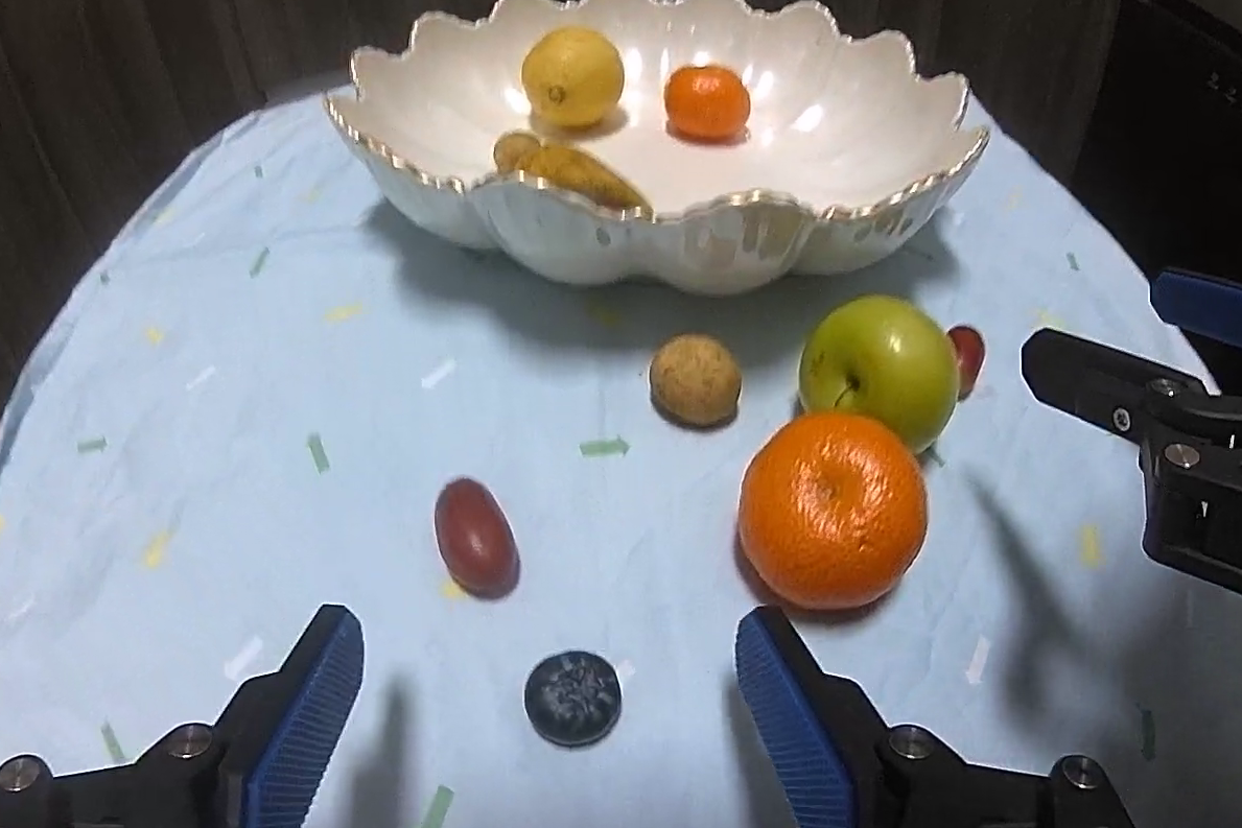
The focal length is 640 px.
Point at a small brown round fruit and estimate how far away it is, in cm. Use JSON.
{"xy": [690, 376], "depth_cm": 17.8}
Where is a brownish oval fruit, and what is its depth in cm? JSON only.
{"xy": [476, 541], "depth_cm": 15.4}
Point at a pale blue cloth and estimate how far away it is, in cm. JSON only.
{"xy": [232, 438], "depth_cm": 19.9}
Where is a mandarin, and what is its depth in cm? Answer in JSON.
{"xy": [836, 494], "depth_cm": 13.0}
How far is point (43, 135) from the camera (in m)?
0.607
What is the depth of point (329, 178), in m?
0.309
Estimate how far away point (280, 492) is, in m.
0.184
